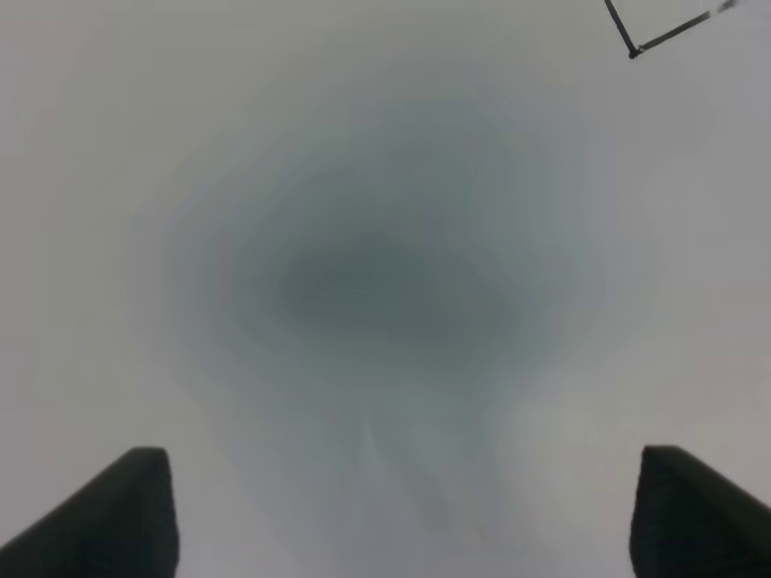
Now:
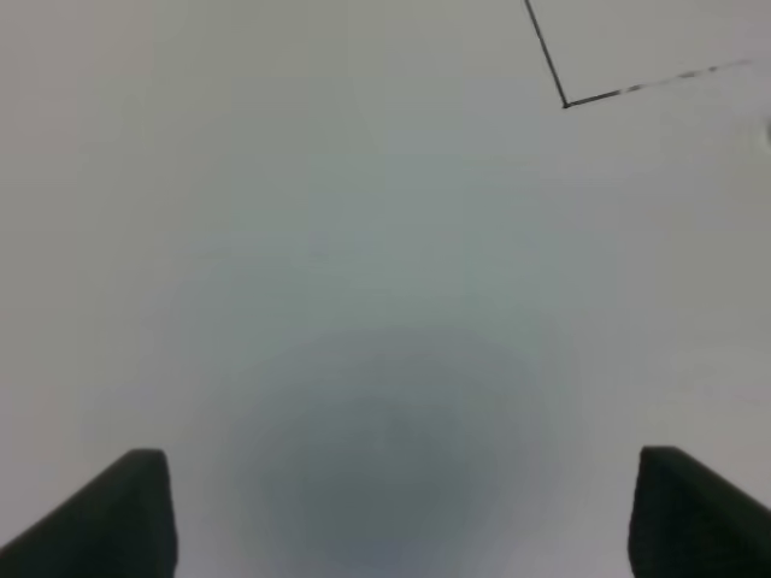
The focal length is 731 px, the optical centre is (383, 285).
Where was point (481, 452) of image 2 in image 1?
[584, 547]
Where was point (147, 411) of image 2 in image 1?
[193, 562]
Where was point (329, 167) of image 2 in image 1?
[324, 222]
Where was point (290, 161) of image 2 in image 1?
[274, 223]
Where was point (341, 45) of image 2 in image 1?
[297, 39]
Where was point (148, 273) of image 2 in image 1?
[144, 401]
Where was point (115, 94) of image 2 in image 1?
[29, 173]
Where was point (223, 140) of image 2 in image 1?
[182, 210]
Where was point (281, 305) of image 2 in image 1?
[310, 412]
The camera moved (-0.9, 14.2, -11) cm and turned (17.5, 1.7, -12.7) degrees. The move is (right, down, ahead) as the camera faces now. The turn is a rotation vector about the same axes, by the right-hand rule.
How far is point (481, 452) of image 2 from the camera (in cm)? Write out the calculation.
Same point in image 1: (584, 547)
Lens distortion: small
With the camera's turn undone = (584, 547) rotated by (-17.5, -1.7, 12.7) degrees = (495, 881)
Disparity in y = 881 - 452 = 429 px
Pixels from centre = 881 - 285 = 596 px
Depth = (focal length * move down - pixels from centre * move ahead) / disparity = (731 * 14.2 - 596 * (-11)) / 429 = (10380.2 - (-6556)) / 429 = 16936.2 / 429 = 39.5 cm
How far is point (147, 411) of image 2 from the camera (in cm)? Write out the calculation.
Same point in image 1: (193, 562)
Lens distortion: small
With the camera's turn undone = (193, 562) rotated by (-17.5, -1.7, 12.7) degrees = (38, 798)
Disparity in y = 798 - 411 = 387 px
Pixels from centre = 798 - 285 = 513 px
Depth = (focal length * move down - pixels from centre * move ahead) / disparity = (731 * 14.2 - 513 * (-11)) / 387 = (10380.2 - (-5643)) / 387 = 16023.2 / 387 = 41.4 cm
